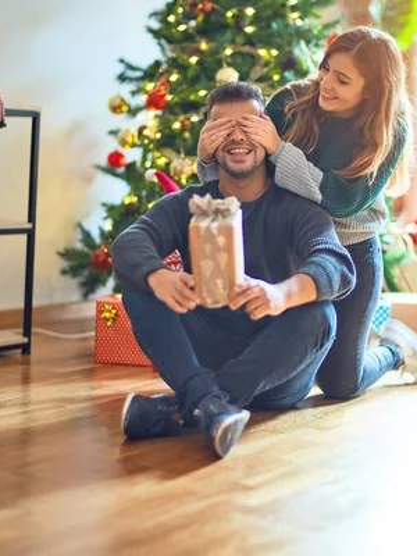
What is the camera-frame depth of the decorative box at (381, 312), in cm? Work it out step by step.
Opposite edges: (387, 299), (376, 332)
True size across the line of sight: about 10.6 cm
Size in the image = sqrt((387 - 376)^2 + (332 - 299)^2) = 35 px
Focal length: about 1160 px
Depth = focal length * true size / size in the image = 1160 * 10.6 / 35 = 351.3 cm
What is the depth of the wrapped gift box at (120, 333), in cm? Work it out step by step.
Opposite edges: (120, 294), (120, 365)
True size across the line of sight: about 21.1 cm
Size in the image = 365 - 294 = 71 px
Depth = focal length * true size / size in the image = 1160 * 21.1 / 71 = 344.7 cm
